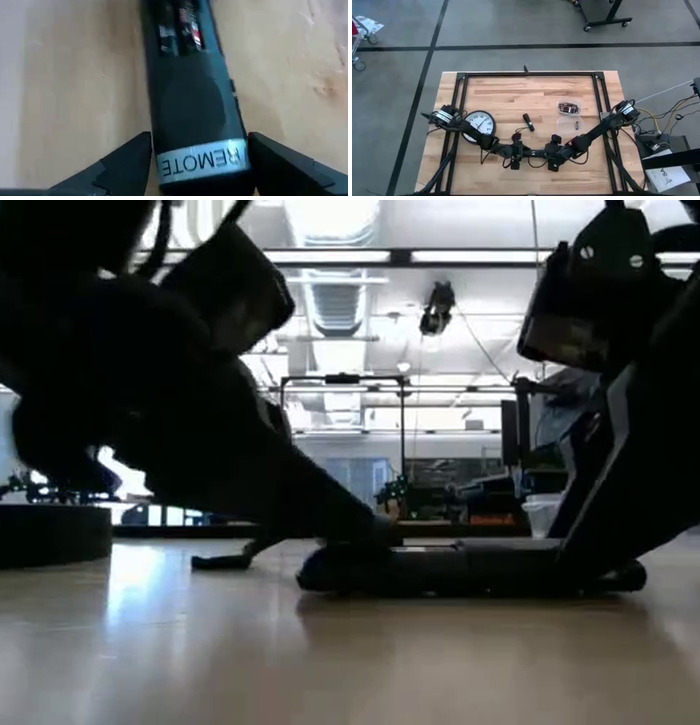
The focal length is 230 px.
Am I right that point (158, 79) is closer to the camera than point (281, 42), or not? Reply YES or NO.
YES

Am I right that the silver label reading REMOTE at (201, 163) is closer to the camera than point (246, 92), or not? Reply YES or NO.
YES

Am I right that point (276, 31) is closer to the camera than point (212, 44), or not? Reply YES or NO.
NO

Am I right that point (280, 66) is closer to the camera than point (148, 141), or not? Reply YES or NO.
NO

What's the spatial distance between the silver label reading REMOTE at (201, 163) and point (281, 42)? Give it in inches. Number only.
3.5

